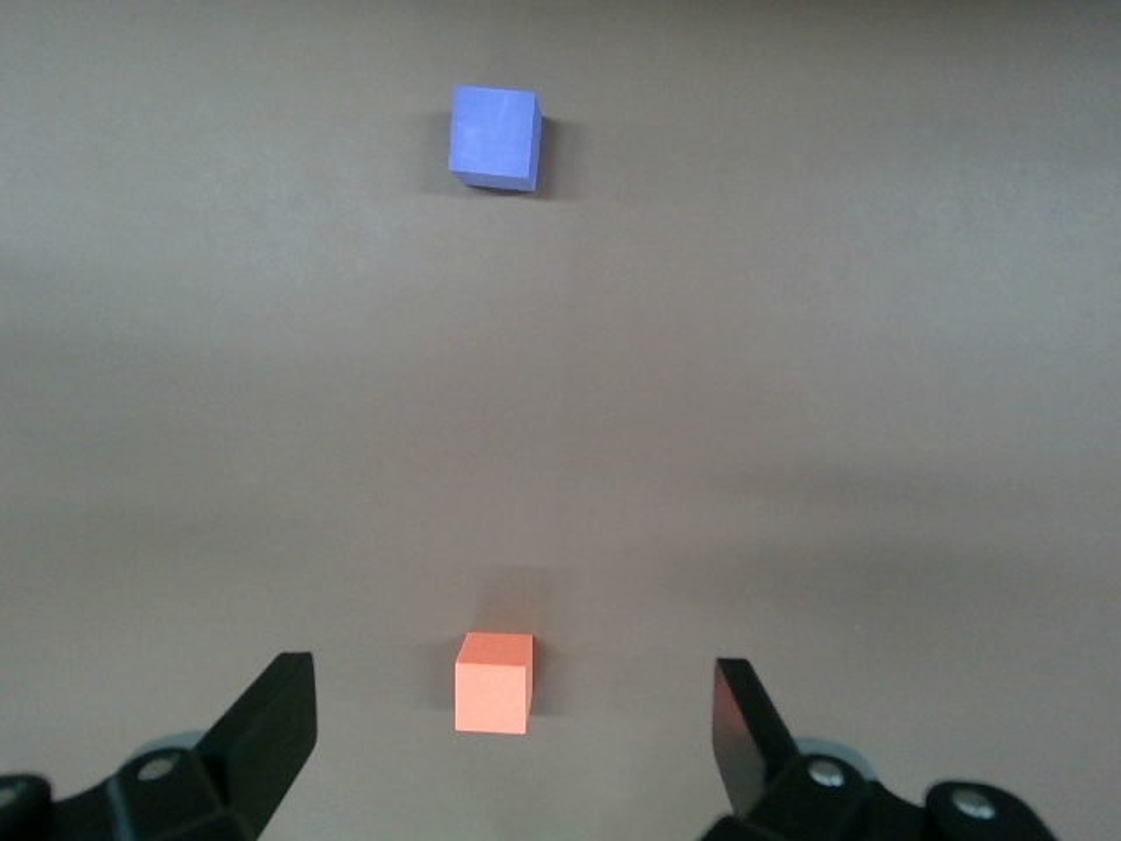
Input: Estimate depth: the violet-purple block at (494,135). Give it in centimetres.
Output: 49.2 centimetres.
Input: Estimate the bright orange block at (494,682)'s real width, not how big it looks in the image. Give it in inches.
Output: 2.6 inches.
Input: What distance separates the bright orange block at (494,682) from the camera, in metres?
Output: 0.570 metres.
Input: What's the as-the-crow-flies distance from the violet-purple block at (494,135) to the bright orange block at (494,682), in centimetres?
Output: 43.5 centimetres.
